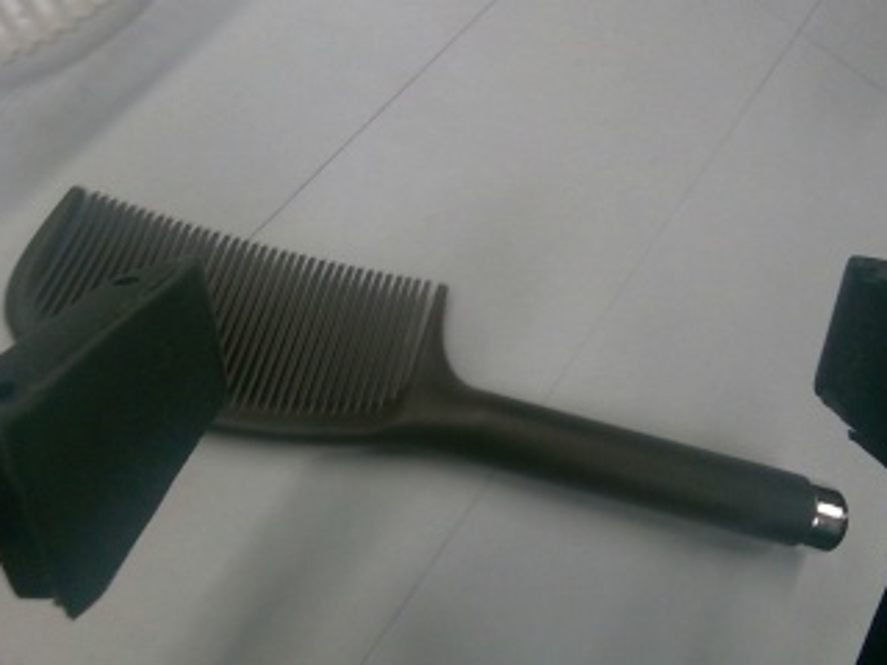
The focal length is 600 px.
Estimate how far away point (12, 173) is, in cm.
16.1
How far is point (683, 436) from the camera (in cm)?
17.1
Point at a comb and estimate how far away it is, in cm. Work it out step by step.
Pixel: (353, 375)
Edge pixels: (13, 272), (838, 491)
Span in the image = sqrt((838 - 13)^2 + (491 - 272)^2) = 854 px
Real span ≈ 21.9 cm
Depth = focal length * real span / span in the image = 600 * 21.9 / 854 = 15.4 cm
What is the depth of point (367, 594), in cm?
14.6
